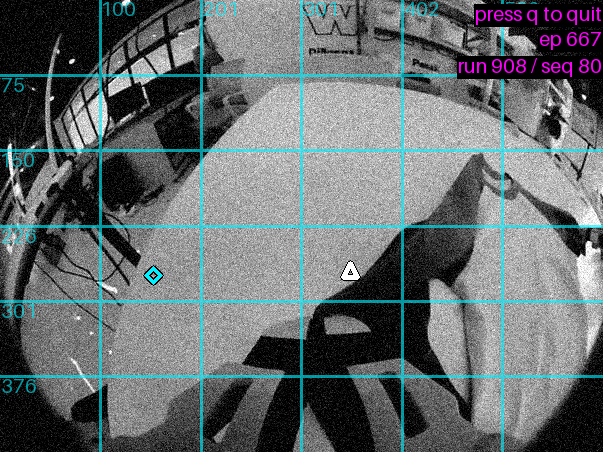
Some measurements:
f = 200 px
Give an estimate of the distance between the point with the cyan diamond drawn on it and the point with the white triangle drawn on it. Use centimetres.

About 18.6 cm apart.

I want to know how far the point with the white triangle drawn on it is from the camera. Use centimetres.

That's 14.8 cm.

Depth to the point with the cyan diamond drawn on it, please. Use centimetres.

Roughly 15.1 cm from the viewpoint.

